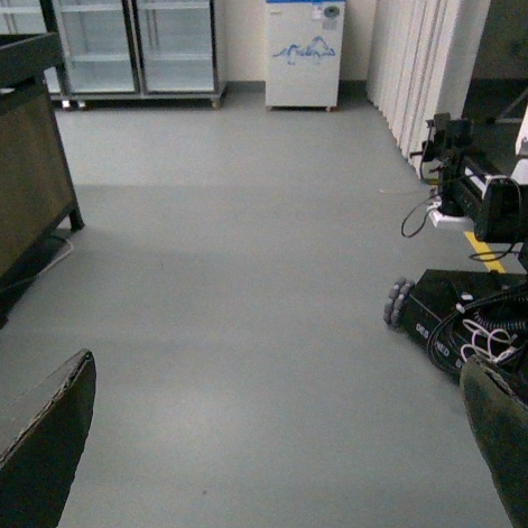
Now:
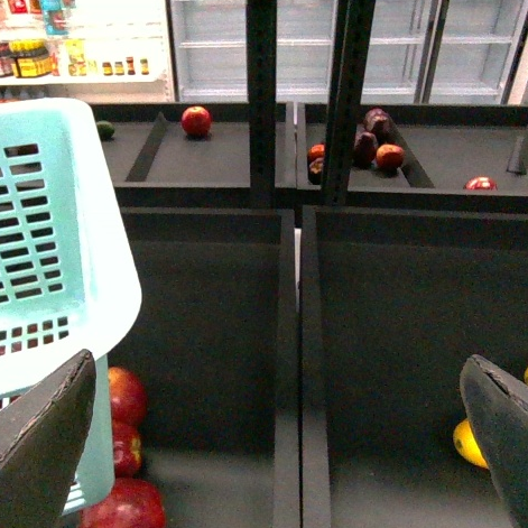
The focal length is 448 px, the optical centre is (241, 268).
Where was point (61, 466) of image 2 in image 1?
on the gripper
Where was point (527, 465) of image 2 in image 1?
on the gripper
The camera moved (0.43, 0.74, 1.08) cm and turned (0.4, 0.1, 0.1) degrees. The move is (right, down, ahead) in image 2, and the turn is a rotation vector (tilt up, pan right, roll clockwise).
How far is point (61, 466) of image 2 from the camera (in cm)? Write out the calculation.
Match in image 1: it moves with the camera, so can't triangulate
Depth by eye ≈ 8.5 cm
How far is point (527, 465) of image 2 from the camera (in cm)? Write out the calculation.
Match in image 1: it moves with the camera, so can't triangulate
Depth by eye ≈ 8.0 cm
